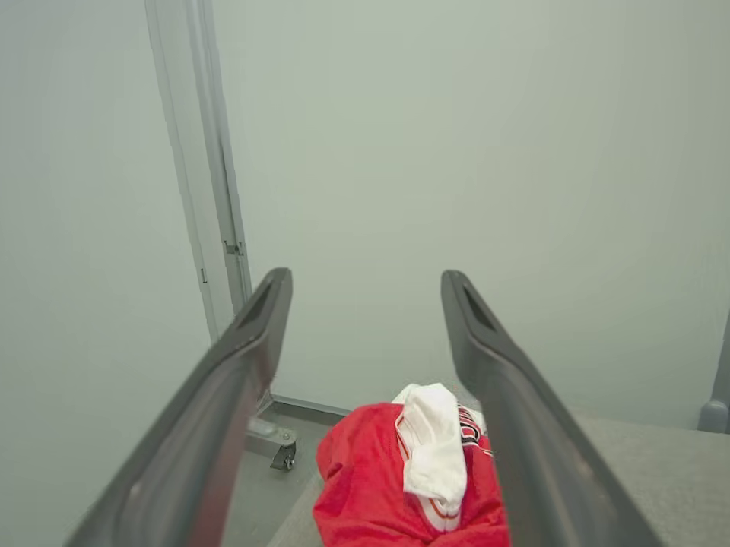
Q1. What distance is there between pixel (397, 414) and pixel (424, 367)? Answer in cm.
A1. It's about 44.2 centimeters.

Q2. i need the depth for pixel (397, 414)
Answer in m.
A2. That's 0.393 meters.

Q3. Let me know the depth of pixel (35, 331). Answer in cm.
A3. I'd estimate 55.6 centimeters.

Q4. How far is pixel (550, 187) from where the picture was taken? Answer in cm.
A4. I'd estimate 62.9 centimeters.

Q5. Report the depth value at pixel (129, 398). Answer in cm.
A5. I'd estimate 70.5 centimeters.

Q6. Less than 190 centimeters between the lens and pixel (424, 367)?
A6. yes

